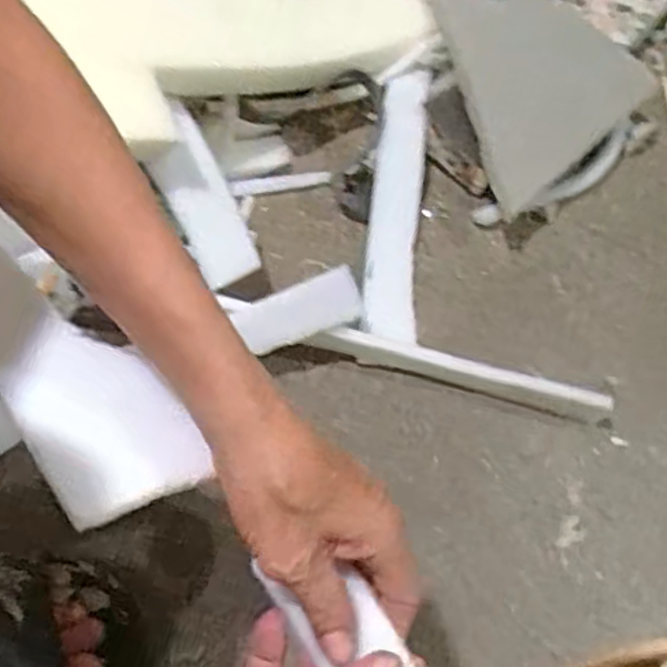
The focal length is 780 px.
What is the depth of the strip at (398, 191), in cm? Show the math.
Endpoints: (401, 73), (389, 341)
Physical size ≈ 24.0 cm
Size in pixels = √((401 - 389)² + (341 - 73)²) = 268 px
Distance from the camera = focal length · physical size / size in pixels = 780 · 24.0 / 268 = 69.9 cm
